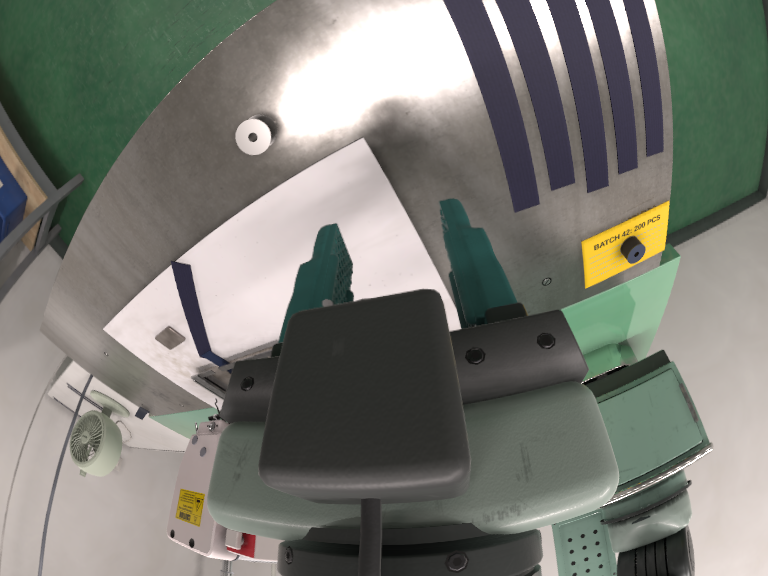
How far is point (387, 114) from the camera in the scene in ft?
0.619

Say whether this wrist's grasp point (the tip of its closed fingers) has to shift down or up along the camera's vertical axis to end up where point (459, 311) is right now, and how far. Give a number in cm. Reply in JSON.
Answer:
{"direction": "down", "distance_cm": 3.8}

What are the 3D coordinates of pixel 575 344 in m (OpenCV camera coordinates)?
(0.045, 0.013, 0.061)

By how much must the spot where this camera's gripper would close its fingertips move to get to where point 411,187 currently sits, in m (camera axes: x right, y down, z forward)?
(0.017, -0.050, 0.073)

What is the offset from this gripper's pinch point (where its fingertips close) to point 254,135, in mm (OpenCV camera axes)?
(-99, -83, 33)

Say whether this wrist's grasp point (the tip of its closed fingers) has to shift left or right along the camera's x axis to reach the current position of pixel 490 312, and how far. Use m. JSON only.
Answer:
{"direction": "right", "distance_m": 0.026}

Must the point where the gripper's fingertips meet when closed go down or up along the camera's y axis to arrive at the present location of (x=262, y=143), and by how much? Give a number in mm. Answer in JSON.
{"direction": "up", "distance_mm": 72}

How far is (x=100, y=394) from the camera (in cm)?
59.2

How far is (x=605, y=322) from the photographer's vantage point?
35.7cm

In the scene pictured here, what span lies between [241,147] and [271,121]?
0.093ft

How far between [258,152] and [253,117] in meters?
0.029

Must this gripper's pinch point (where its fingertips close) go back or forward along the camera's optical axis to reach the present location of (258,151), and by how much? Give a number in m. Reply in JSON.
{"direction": "forward", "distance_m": 0.032}

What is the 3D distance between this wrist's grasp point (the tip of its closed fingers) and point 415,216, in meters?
0.099

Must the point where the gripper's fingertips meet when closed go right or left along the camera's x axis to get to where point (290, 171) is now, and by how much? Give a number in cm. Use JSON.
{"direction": "left", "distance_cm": 7.7}

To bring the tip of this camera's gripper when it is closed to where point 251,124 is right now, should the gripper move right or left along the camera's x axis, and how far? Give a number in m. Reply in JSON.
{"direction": "left", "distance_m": 0.095}

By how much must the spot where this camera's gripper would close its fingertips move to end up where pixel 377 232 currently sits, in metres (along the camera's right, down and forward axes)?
(-0.010, -0.018, 0.098)

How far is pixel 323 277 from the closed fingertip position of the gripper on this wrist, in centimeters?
5.2

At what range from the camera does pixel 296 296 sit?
11.5 cm

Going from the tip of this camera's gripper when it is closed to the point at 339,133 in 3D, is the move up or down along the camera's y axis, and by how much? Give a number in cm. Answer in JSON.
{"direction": "up", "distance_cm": 8.2}

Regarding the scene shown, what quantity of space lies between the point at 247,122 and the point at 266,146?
2.3 cm
